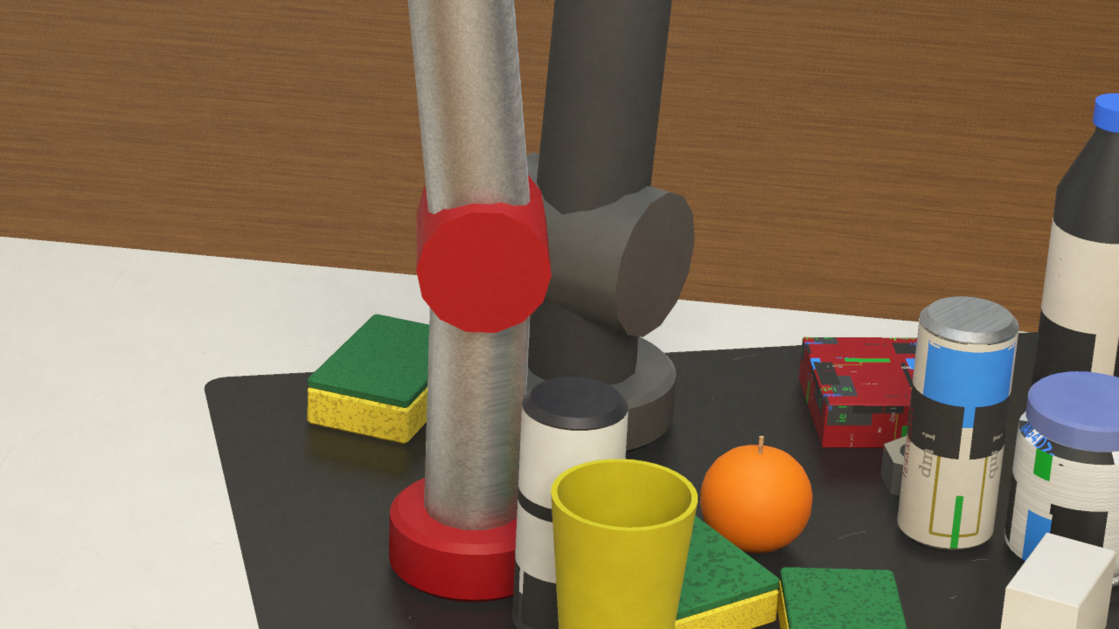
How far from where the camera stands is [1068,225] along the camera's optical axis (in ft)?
5.61

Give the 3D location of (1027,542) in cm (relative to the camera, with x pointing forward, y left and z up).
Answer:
(157.1, -25.3, -12.4)

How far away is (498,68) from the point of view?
141.6 cm

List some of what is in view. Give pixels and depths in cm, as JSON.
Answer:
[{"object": "box", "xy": [858, 388], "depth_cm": 170.4}, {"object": "sponge", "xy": [374, 382], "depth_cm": 168.1}]

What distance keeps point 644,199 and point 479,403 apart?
0.20m

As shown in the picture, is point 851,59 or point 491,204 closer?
point 491,204

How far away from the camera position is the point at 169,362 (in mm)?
1758

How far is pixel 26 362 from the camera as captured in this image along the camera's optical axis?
175.0 centimetres

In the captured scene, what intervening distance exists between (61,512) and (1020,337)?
0.63 meters

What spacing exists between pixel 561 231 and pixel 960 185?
2.78m

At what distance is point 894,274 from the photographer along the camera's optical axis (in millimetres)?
4040

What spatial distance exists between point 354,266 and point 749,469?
2.46 metres

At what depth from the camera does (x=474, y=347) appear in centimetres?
147.5

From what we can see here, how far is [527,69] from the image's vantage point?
470.1 centimetres

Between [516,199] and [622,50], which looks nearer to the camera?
[516,199]

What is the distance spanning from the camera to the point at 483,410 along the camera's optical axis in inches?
58.70

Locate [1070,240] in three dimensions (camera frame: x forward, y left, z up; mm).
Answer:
(1711, -301, 43)

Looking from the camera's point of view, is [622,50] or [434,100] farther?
[622,50]
